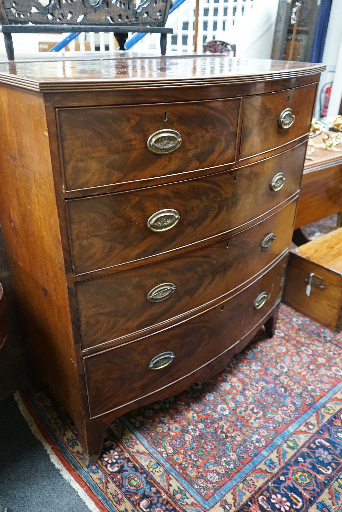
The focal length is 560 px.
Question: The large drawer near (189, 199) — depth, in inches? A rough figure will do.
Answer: 76 in

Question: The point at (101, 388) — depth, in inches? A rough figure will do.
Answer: 79 in

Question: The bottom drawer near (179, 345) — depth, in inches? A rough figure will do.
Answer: 85 in

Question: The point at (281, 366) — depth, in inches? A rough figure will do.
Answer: 104 in

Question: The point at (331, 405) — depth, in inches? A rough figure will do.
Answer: 96 in

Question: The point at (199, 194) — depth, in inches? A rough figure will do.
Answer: 76 in

